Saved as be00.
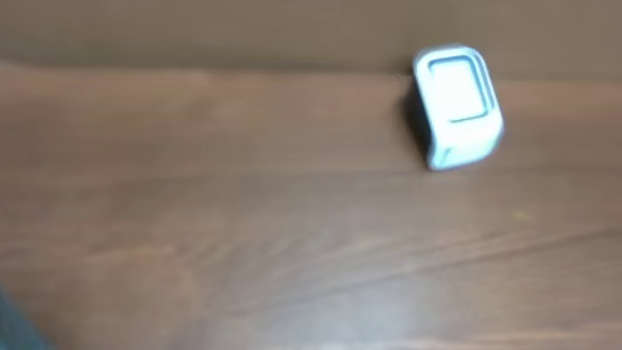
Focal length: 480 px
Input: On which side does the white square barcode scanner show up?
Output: Right.
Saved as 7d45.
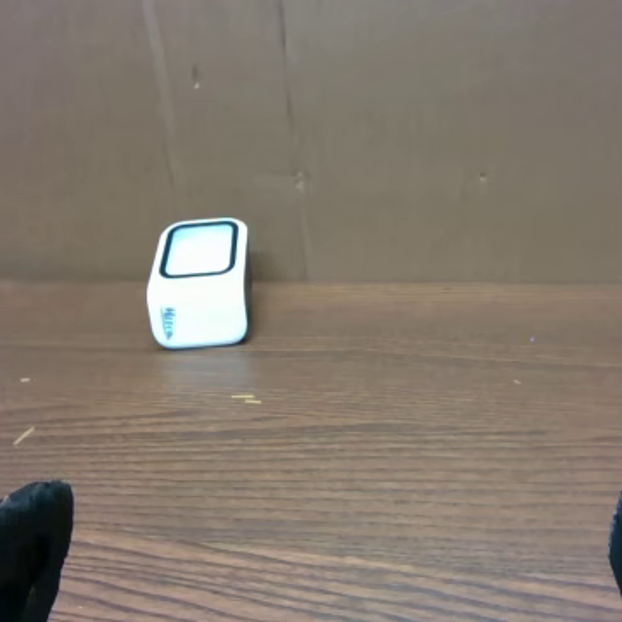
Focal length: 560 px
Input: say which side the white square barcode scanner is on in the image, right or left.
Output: Left.
